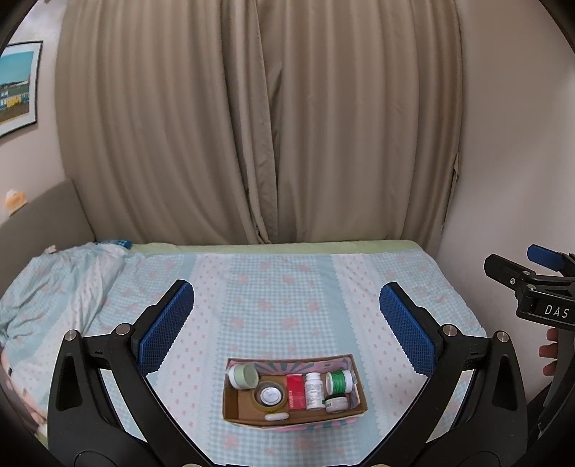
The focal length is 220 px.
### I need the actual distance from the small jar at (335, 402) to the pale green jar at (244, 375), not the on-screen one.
It comes to 215 millimeters.

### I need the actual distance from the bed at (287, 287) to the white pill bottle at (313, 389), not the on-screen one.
It comes to 383 millimeters.

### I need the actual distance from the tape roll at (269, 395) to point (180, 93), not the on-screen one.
It comes to 1048 millimeters.

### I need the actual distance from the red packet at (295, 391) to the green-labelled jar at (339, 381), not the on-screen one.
It comes to 105 millimeters.

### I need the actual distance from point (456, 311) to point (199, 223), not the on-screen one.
It comes to 1090 millimeters.

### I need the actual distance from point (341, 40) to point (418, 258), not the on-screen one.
It comes to 970 millimeters.

